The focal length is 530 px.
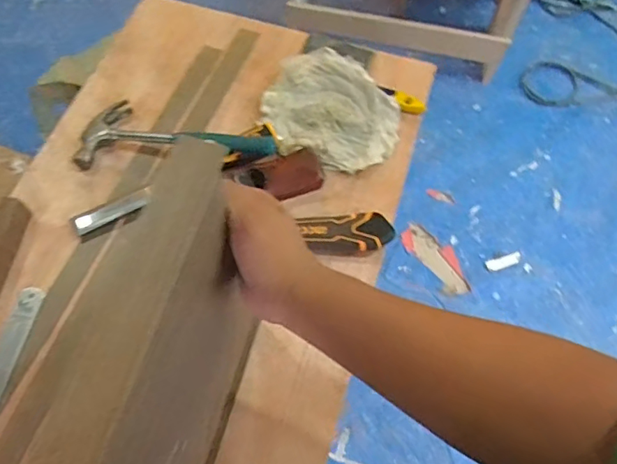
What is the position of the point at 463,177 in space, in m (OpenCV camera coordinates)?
(0.459, -0.161, 1.573)

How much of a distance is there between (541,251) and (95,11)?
1.721 m

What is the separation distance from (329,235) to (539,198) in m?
1.175

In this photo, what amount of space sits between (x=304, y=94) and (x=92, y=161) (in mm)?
285

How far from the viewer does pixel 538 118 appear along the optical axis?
172.1cm

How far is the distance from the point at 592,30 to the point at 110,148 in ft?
6.205

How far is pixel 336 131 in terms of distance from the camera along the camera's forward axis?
0.690 metres

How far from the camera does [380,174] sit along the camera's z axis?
0.678 m

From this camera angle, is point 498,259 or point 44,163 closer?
point 44,163

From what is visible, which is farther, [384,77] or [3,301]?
[384,77]

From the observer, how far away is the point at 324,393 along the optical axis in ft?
1.827

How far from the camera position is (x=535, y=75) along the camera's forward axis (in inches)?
70.52

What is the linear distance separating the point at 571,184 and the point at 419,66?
3.546 feet

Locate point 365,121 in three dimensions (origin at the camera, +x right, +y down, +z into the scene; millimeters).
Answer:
(75, -146, 701)

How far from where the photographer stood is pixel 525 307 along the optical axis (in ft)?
4.624

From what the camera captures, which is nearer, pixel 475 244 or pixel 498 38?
pixel 475 244

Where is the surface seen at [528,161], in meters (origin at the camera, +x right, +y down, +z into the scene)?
(0.676, -0.218, 1.631)

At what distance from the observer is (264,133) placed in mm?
673

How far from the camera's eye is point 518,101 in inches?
69.23

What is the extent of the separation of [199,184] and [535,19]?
6.513ft

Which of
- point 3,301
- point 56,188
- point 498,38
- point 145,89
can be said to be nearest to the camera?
point 3,301

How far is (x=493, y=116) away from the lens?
1732 mm

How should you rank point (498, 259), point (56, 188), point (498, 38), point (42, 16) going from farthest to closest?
point (42, 16) → point (498, 38) → point (498, 259) → point (56, 188)
